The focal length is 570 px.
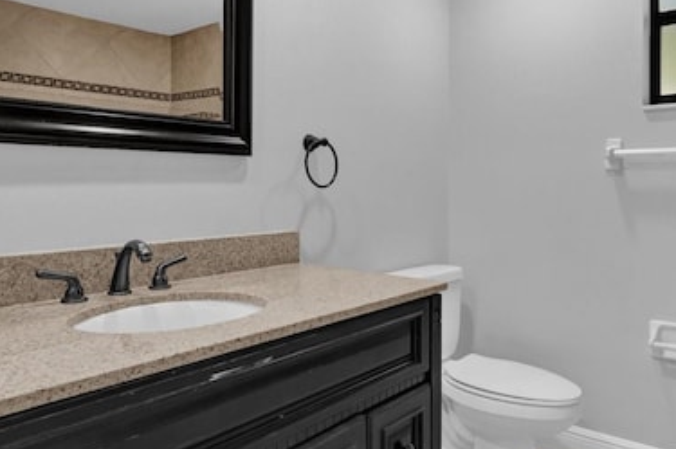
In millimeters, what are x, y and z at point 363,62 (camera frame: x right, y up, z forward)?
(104, 675, 2315)

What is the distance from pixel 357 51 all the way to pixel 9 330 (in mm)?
1653

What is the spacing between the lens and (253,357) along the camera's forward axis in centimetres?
109

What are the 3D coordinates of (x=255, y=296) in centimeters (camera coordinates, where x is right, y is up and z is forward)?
(-21, -18, 144)

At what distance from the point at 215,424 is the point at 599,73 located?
7.01 feet

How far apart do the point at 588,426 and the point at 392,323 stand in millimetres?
1560

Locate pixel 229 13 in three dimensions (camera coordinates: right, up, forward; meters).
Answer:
(-0.34, 0.67, 1.76)

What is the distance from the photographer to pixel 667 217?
7.37ft

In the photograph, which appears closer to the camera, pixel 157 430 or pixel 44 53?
pixel 157 430

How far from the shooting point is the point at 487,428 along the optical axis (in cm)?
212

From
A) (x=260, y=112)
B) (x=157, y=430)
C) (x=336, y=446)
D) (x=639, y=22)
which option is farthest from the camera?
(x=639, y=22)

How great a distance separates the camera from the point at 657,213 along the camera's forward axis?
2.27 metres

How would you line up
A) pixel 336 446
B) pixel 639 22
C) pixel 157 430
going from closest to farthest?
pixel 157 430 → pixel 336 446 → pixel 639 22

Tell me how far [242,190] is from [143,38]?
1.83 ft

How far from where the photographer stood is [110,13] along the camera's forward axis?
150 centimetres

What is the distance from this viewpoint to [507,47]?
8.63 feet

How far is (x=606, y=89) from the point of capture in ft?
7.74

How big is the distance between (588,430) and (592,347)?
0.36 m

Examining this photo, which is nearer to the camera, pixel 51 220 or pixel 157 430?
pixel 157 430

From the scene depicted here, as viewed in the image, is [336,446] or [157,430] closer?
[157,430]

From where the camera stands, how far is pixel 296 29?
2.01 m

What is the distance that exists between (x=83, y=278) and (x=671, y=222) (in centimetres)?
212

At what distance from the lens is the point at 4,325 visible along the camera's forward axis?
3.73 ft
